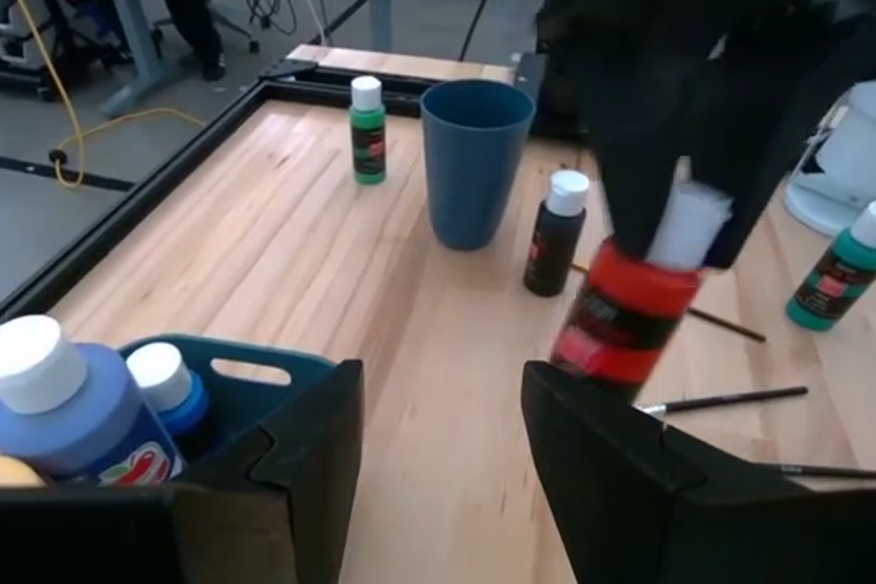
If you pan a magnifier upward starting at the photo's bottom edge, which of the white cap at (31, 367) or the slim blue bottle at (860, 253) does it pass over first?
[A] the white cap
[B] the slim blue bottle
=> A
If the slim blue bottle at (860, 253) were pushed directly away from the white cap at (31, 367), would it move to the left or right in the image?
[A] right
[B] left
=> A
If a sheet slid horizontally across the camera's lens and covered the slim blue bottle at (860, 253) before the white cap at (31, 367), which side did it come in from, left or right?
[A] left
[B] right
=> B
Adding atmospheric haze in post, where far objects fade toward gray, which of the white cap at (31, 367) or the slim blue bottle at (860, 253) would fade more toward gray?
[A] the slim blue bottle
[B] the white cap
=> A
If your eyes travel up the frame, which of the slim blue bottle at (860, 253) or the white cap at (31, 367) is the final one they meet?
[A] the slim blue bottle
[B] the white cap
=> A
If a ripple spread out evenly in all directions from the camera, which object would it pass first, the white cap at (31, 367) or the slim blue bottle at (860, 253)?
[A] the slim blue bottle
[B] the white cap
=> B
